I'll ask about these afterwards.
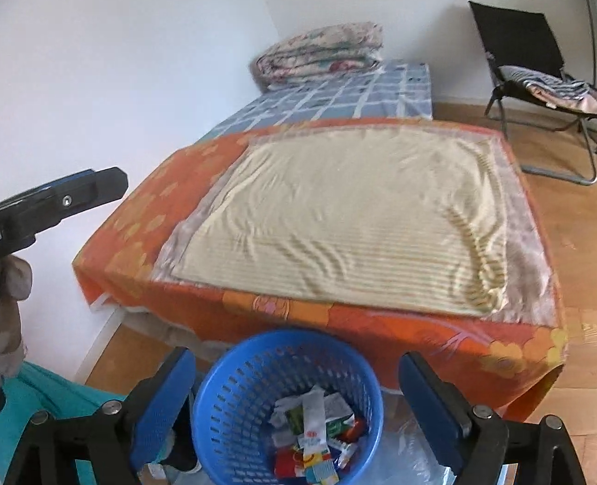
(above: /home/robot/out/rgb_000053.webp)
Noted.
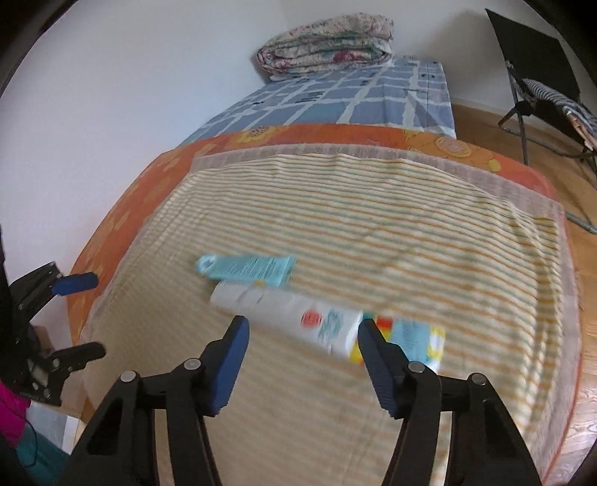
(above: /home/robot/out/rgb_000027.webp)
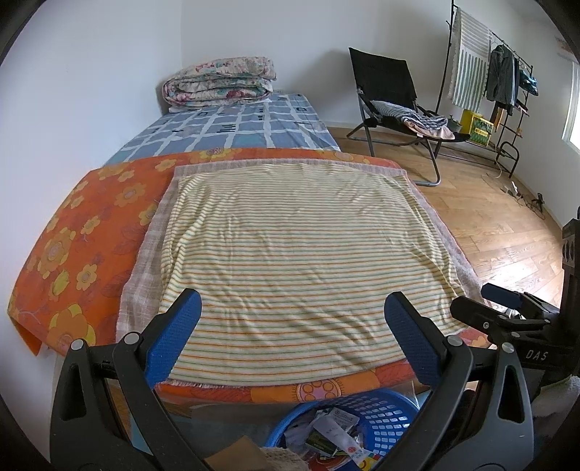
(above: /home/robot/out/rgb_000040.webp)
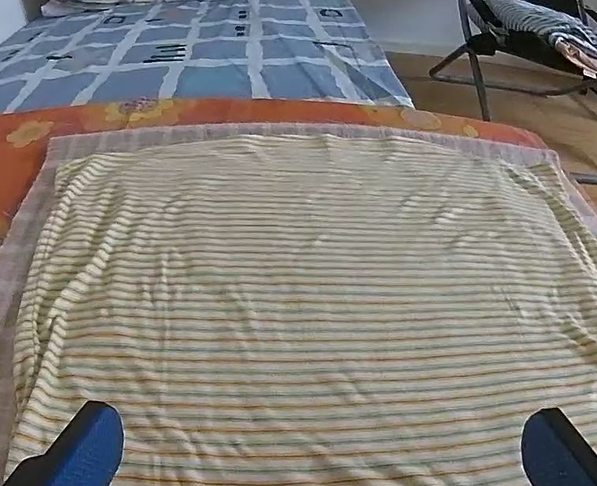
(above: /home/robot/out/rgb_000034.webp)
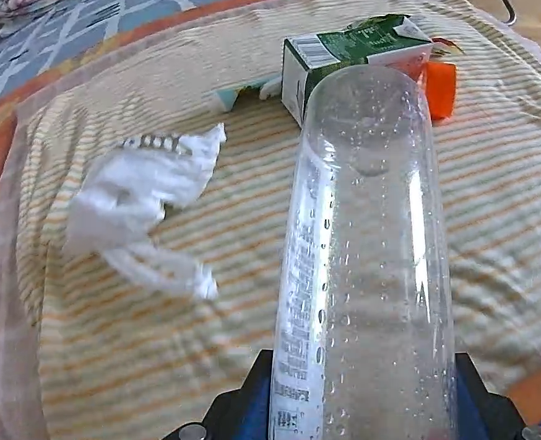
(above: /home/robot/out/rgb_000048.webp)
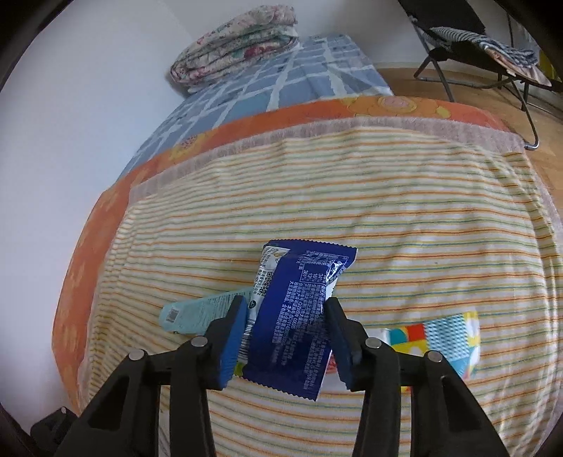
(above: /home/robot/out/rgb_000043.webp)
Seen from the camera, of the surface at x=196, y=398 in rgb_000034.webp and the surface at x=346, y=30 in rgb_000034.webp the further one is the surface at x=346, y=30 in rgb_000034.webp.
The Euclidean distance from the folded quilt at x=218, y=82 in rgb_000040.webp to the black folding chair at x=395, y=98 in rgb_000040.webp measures forty-nine inches.
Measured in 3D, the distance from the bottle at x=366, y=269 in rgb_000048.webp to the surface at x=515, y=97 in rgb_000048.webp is twelve inches.
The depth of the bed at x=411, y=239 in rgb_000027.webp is seven inches.
